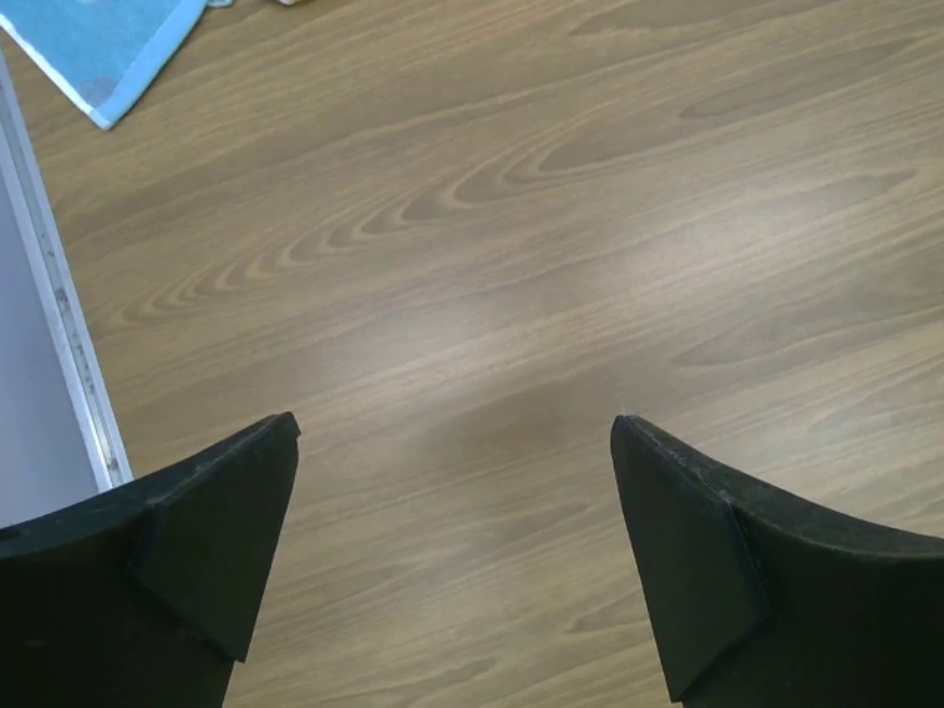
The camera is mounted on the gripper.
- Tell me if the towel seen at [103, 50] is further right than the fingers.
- no
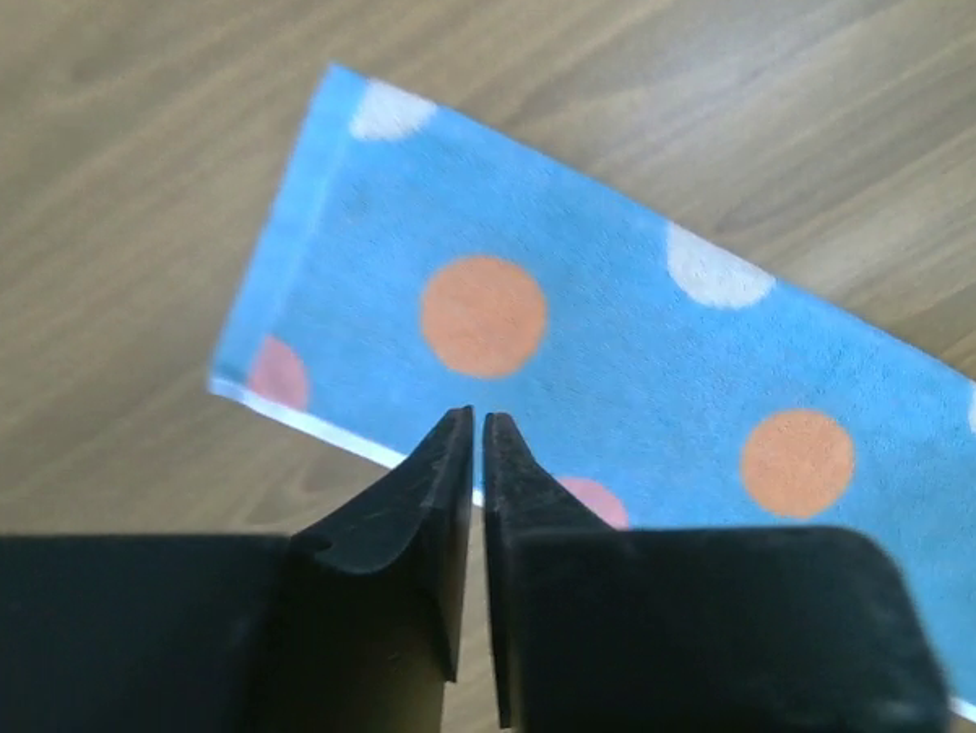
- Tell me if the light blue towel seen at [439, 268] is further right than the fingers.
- no
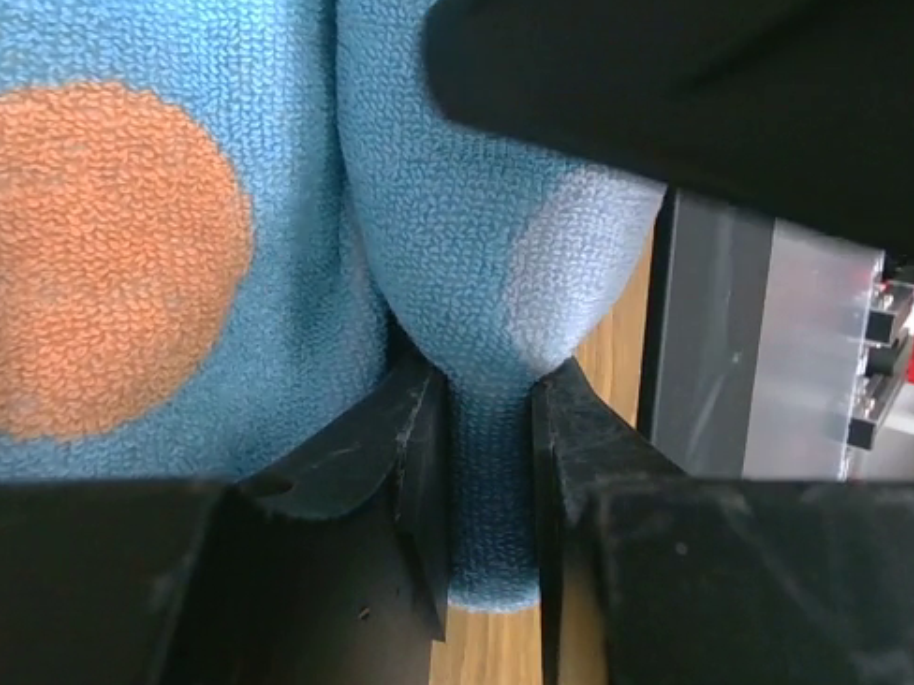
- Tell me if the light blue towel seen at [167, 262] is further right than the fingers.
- no
